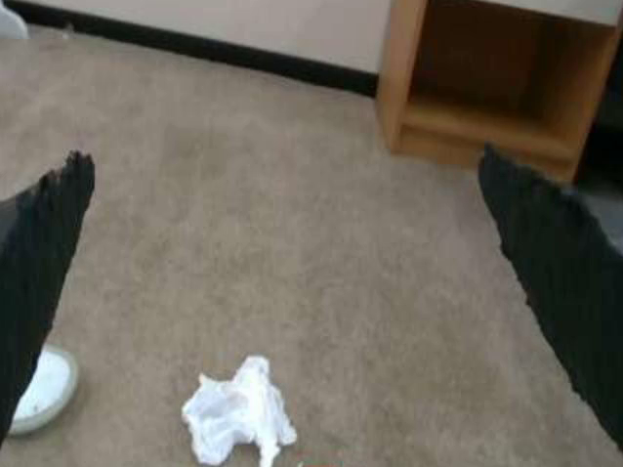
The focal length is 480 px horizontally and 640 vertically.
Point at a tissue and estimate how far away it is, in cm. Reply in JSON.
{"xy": [237, 417], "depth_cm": 47.7}
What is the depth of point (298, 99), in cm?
125.0
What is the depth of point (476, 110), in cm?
114.9
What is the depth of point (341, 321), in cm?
63.6
